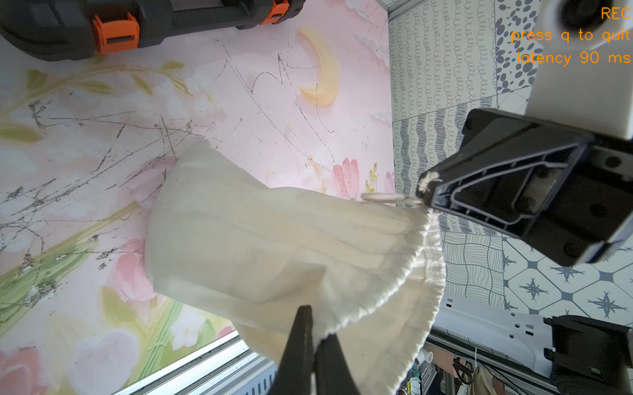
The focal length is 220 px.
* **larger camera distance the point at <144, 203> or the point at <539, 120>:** the point at <144, 203>
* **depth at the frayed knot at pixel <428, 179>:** 13 centimetres
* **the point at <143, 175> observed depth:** 27 centimetres
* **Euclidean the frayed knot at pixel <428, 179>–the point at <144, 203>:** 31 centimetres
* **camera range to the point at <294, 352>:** 7 centimetres
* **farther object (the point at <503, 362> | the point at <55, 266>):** the point at <503, 362>
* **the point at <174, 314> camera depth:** 30 centimetres
